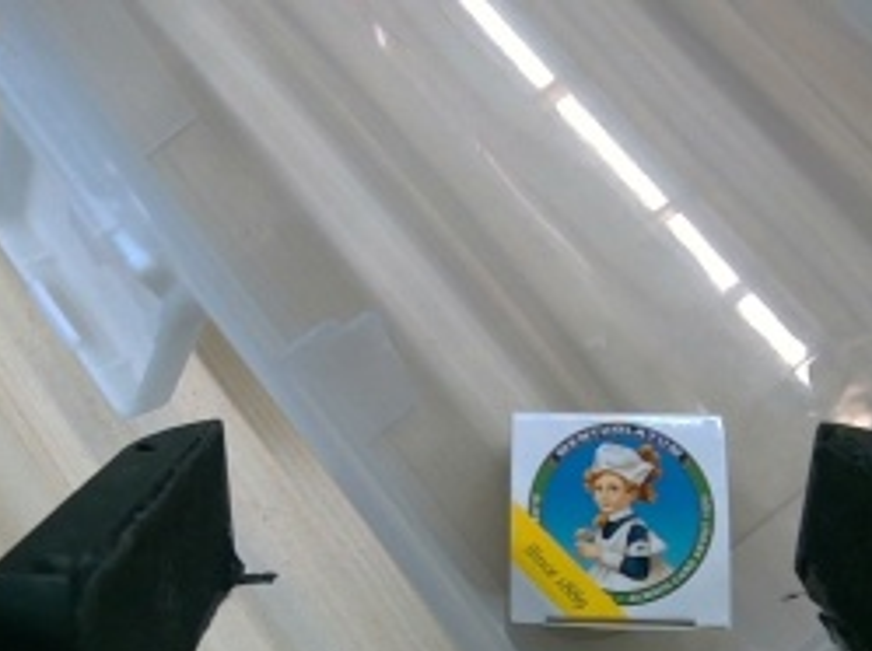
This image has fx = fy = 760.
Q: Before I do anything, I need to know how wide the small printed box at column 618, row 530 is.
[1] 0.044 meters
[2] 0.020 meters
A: 1
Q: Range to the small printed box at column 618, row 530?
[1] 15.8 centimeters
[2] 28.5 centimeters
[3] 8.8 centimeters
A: 1
